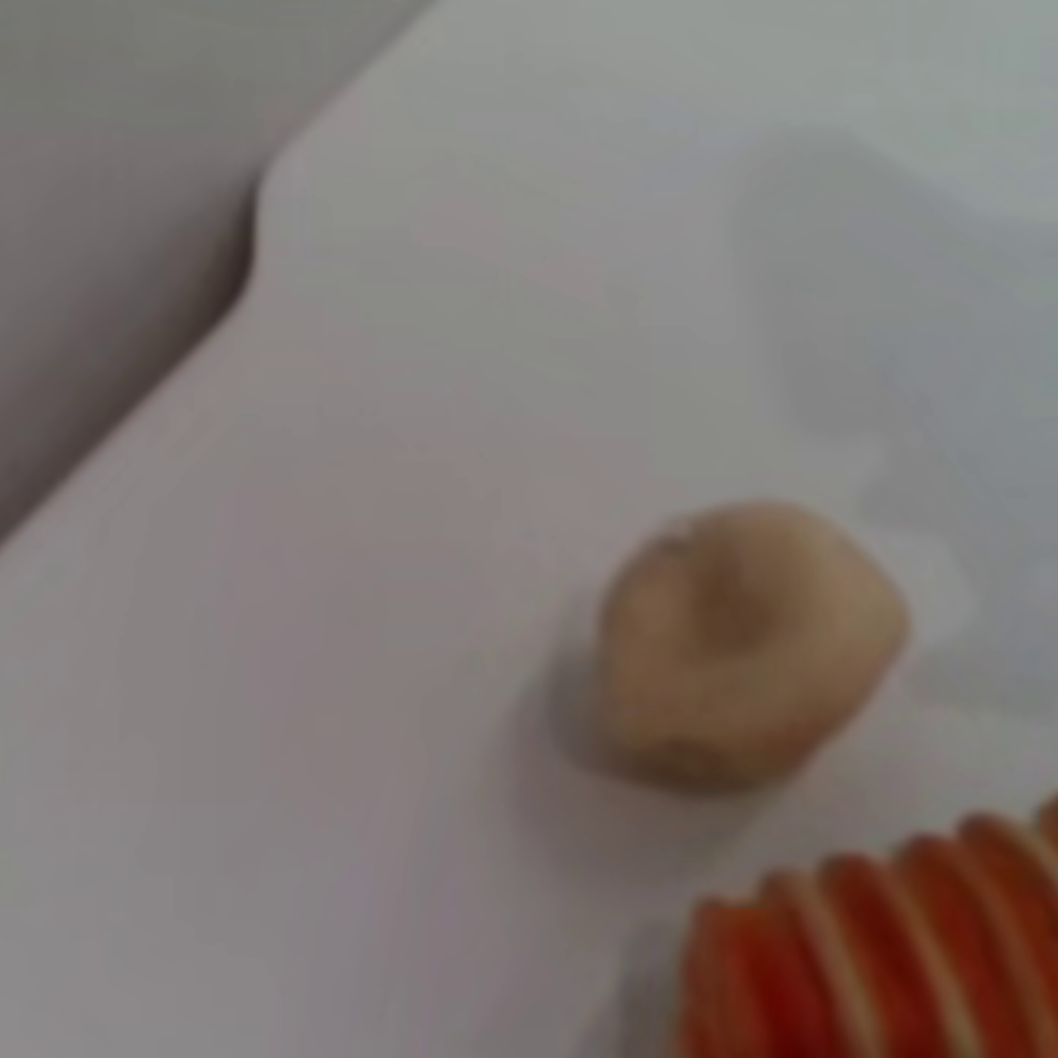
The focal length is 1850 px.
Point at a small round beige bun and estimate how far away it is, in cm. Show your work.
Pixel: (749, 627)
Endpoints: (638, 553), (825, 740)
Span in the image = √((825 - 638)² + (740 - 553)²) = 264 px
Actual span ≈ 5.2 cm
Distance from the camera = focal length · actual span / span in the image = 1850 · 5.2 / 264 = 36.4 cm
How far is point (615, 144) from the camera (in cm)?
49.5
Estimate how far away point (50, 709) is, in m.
0.384
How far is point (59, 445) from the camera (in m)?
0.456
